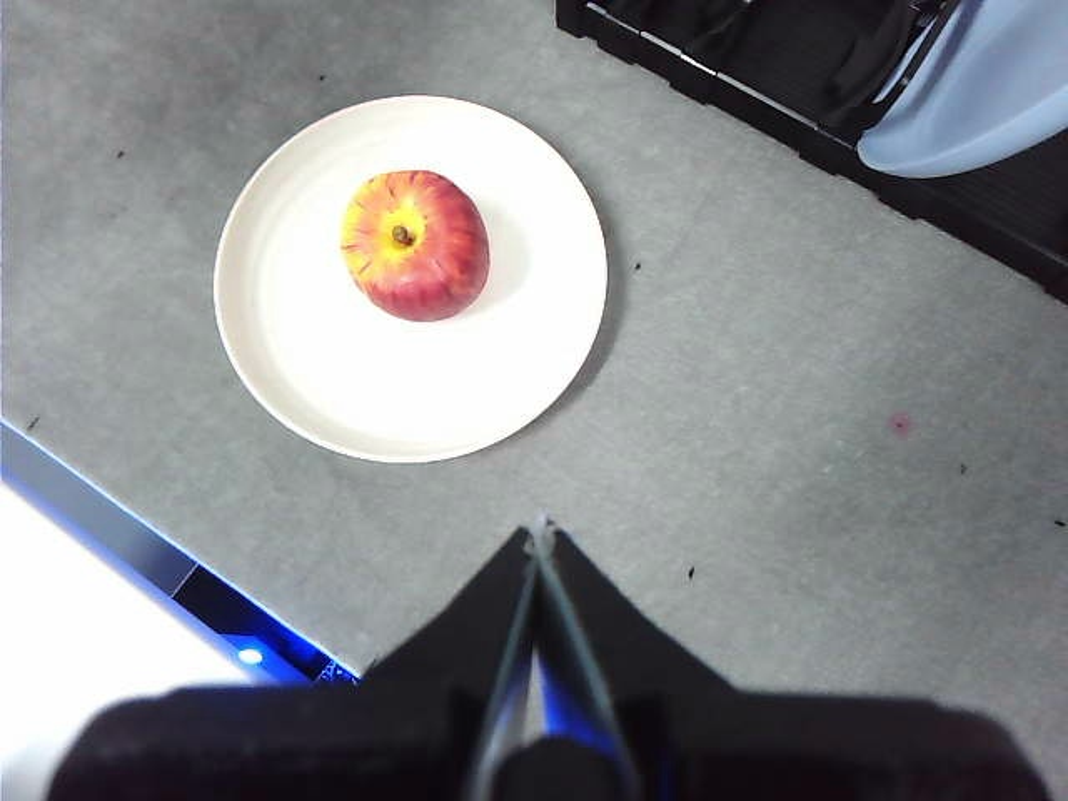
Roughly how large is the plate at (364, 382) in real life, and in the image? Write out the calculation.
Real size ≈ 20.1 cm
Edges: (216, 278), (606, 278)
Size in pixels = 606 - 216 = 390 px
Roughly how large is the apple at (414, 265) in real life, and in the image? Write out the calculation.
Real size ≈ 7.0 cm
Edges: (414, 171), (414, 319)
Size in pixels = 319 - 171 = 148 px
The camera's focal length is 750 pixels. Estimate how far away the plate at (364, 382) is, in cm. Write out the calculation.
Depth = focal length · real size / size in pixels = 750 · 20.1 / 390 = 38.7 cm
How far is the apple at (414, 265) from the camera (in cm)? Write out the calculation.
Depth = focal length · real size / size in pixels = 750 · 7.0 / 148 = 35.5 cm
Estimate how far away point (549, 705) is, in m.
0.110
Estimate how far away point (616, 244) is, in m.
0.419
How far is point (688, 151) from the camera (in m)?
0.430
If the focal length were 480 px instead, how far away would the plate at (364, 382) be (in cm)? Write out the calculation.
Depth = focal length · real size / size in pixels = 480 · 20.1 / 390 = 24.7 cm
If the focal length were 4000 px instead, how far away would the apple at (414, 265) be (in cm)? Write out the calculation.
Depth = focal length · real size / size in pixels = 4000 · 7.0 / 148 = 189.2 cm
